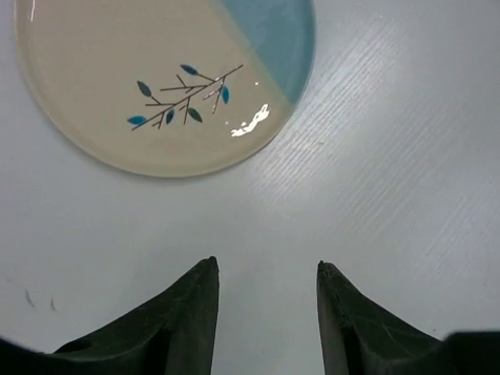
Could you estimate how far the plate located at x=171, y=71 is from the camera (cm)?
29.4 centimetres.
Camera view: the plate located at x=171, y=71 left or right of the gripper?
Left.
